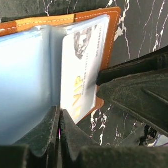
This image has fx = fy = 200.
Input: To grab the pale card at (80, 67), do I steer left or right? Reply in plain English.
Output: To center on the pale card at (80, 67), the arm must translate right.
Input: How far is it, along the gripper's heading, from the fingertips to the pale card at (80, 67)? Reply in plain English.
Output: Measured along the approach axis, the fingertips are short of the pale card at (80, 67) by 28 mm.
